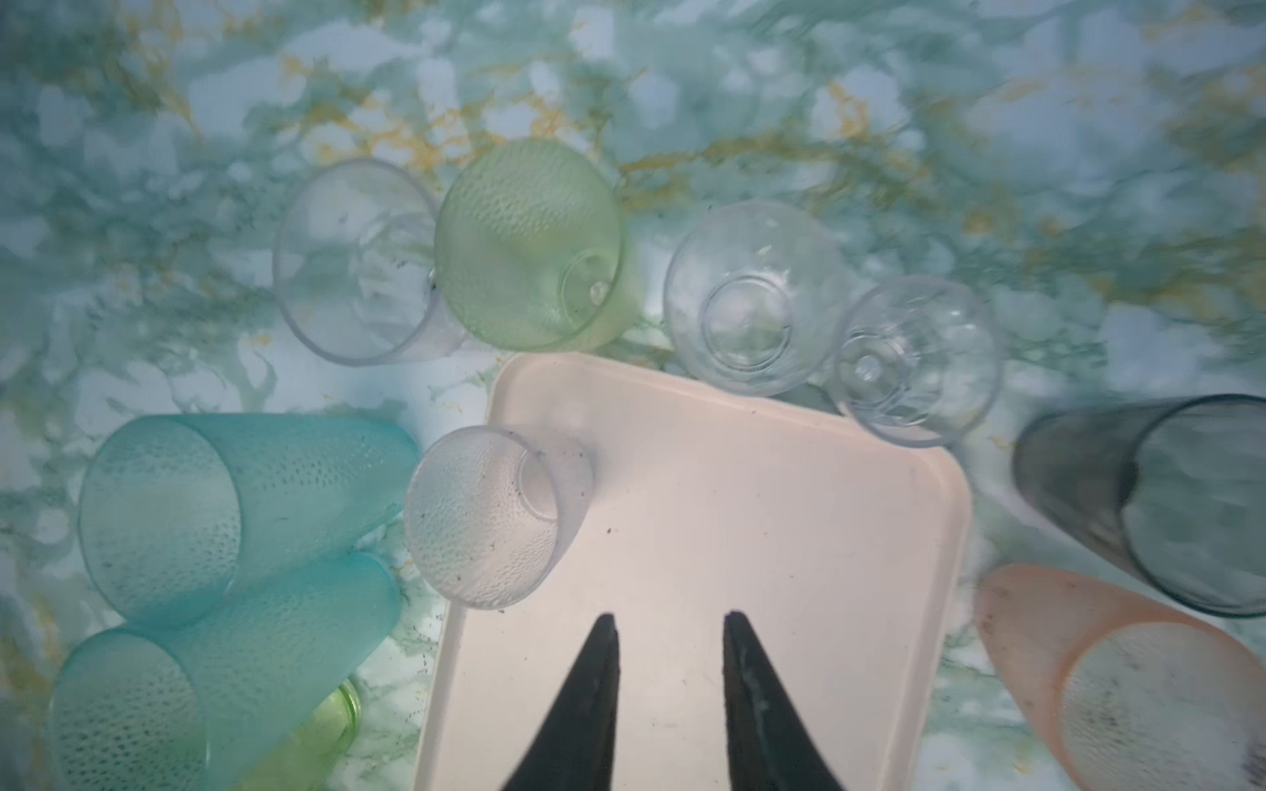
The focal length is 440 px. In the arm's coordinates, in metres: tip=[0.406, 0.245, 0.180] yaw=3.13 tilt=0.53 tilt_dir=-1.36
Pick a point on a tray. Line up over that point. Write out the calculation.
Tray: at (758, 509)
Spot straight below the gripper: (698, 489)
Error right in the picture ≈ 0.034 m
Error up in the picture ≈ -0.010 m
Picture right, in the arm's axes = (cos(yaw), sin(yaw)) = (cos(3.13), sin(3.13)) = (-1.000, 0.012)
Picture up, in the arm's axes = (-sin(yaw), cos(yaw)) = (-0.012, -1.000)
Move = error right × picture right + error up × picture up = 0.034 × (-1.000, 0.012) + (-0.010) × (-0.012, -1.000) = (-0.034, 0.010) m
Target = tip + move = (0.406, 0.245) + (-0.034, 0.010) = (0.372, 0.255) m
Length of the move = √((-0.034)² + 0.010²) = 0.035 m
Lined up already (within 0.02 m)? 0.035 ≥ 0.02, so no
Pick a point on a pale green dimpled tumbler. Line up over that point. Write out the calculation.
Pale green dimpled tumbler: at (217, 501)
Spot straight below the gripper: (698, 489)
Error right in the picture ≈ -0.177 m
Error up in the picture ≈ 0.013 m (measured in the arm's xy plane; from this camera angle, the point appears below the landing spot)
Picture right, in the arm's axes = (cos(yaw), sin(yaw)) = (cos(3.13), sin(3.13)) = (-1.000, 0.012)
Picture up, in the arm's axes = (-sin(yaw), cos(yaw)) = (-0.012, -1.000)
Move = error right × picture right + error up × picture up = -0.177 × (-1.000, 0.012) + 0.013 × (-0.012, -1.000) = (0.177, -0.015) m
Target = tip + move = (0.406, 0.245) + (0.177, -0.015) = (0.583, 0.230) m
Length of the move = √(0.177² + (-0.015)²) = 0.178 m
Lined up already (within 0.02 m)? 0.178 ≥ 0.02, so no
